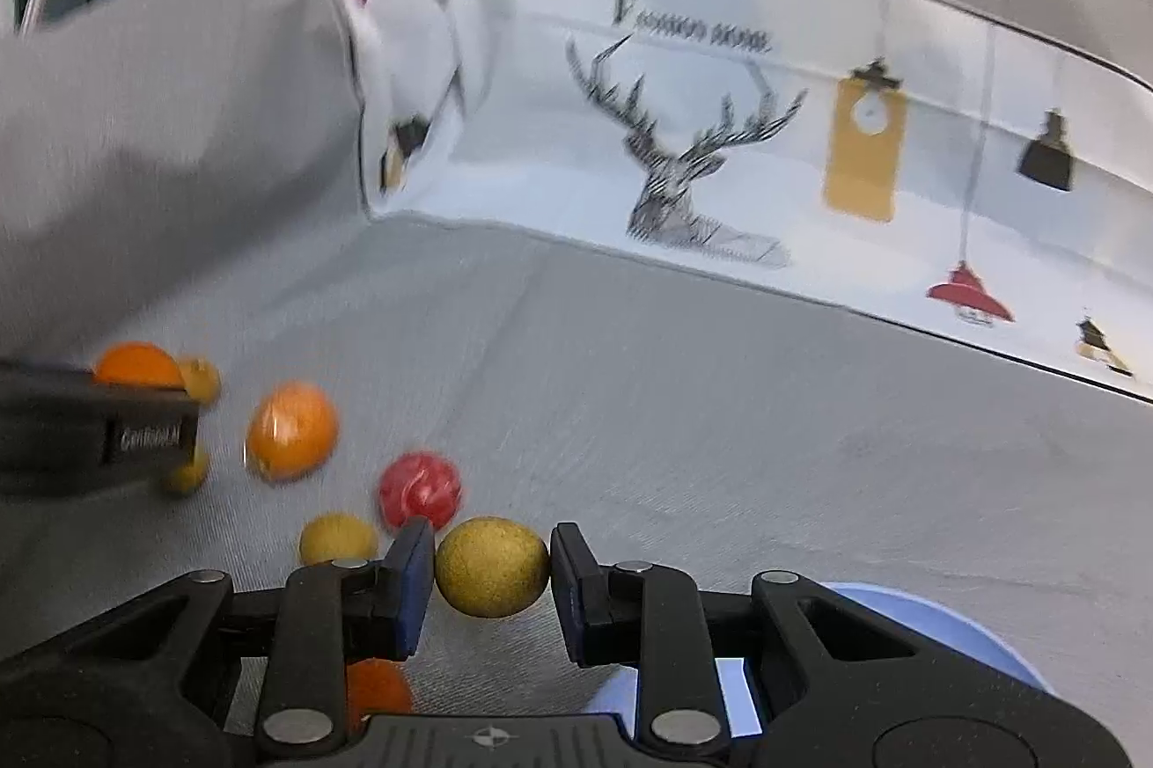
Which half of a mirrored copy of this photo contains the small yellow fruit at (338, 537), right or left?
Right

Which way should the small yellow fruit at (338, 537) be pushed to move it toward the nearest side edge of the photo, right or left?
Left

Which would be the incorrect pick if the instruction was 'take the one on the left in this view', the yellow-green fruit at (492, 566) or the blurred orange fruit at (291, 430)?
The yellow-green fruit

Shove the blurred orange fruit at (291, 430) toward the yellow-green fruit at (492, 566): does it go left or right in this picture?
Right

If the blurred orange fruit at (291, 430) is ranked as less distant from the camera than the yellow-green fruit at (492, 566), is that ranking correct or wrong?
Wrong

